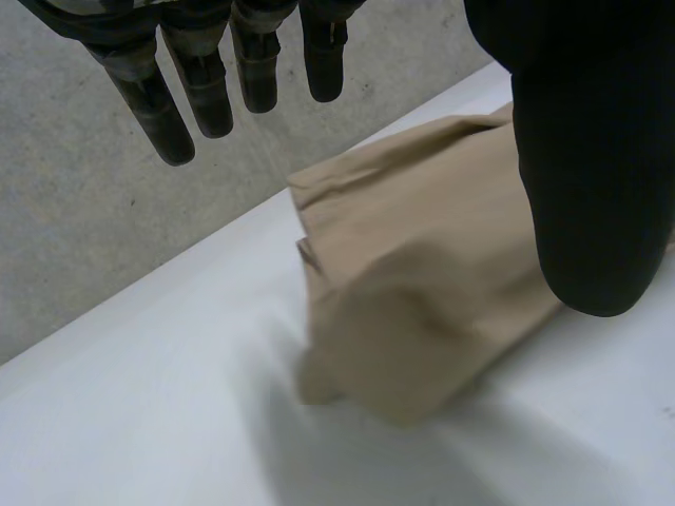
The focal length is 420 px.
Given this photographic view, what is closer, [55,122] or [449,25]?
[55,122]

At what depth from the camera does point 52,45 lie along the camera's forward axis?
0.520 meters

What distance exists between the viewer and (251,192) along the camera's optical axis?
665mm

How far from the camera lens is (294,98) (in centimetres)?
66.3

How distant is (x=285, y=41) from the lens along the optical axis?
638 millimetres

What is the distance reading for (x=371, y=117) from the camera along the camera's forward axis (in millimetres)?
727

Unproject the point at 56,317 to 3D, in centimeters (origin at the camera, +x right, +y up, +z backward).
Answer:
(-40.2, -8.8, -58.5)

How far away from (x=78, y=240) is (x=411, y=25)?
64.2cm

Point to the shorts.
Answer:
(422, 306)

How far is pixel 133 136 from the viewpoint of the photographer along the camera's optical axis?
57.8cm

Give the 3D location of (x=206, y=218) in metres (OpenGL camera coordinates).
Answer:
(-0.206, 0.059, -0.643)

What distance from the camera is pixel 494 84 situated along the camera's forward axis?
723 millimetres

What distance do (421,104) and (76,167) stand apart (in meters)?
0.570

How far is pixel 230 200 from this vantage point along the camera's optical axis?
65.4 cm

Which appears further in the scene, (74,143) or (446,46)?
(446,46)

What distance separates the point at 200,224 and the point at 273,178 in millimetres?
136

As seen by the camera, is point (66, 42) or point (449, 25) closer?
point (66, 42)

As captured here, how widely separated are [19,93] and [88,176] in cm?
12.1
